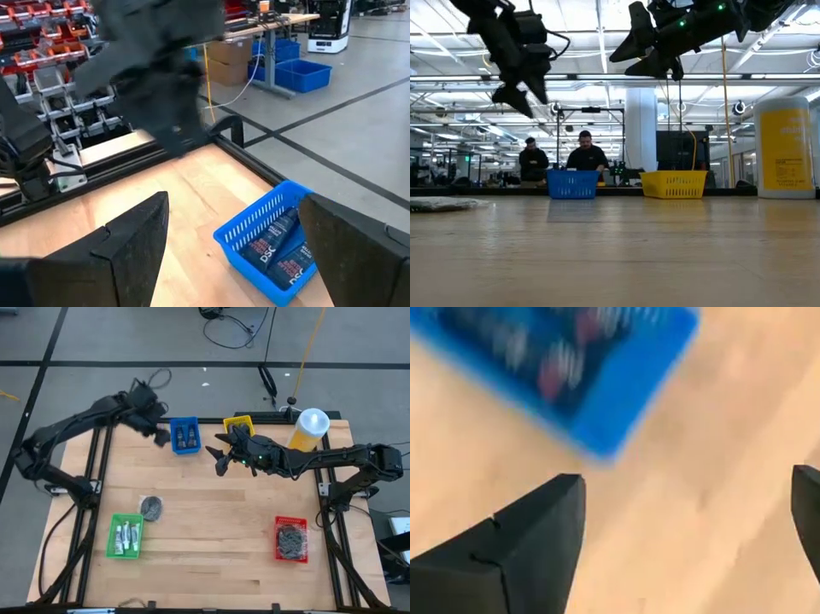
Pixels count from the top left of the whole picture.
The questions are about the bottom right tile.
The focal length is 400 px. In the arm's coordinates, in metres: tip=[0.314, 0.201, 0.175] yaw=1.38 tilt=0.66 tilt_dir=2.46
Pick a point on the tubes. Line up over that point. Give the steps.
Tubes: at (520, 345)
Where the gripper would land: (575, 492)
Offset right in the image ~ -0.042 m
Offset up in the image ~ 0.095 m
Image right, in the arm's axes = (cos(yaw), sin(yaw)) = (cos(1.38), sin(1.38)) = (0.190, 0.982)
Image up, in the arm's axes = (-sin(yaw), cos(yaw)) = (-0.982, 0.190)
Move = offset right * image right + offset up * image up = -0.042 * (0.190, 0.982) + 0.095 * (-0.982, 0.190) = (-0.101, -0.023) m
New position = tip + move = (0.314, 0.201) + (-0.101, -0.023) = (0.213, 0.178) m
Length of the move = sqrt((-0.101)**2 + (-0.023)**2) = 0.104 m
Lined up before the move (within 0.02 m)? 0.104 >= 0.02, so no
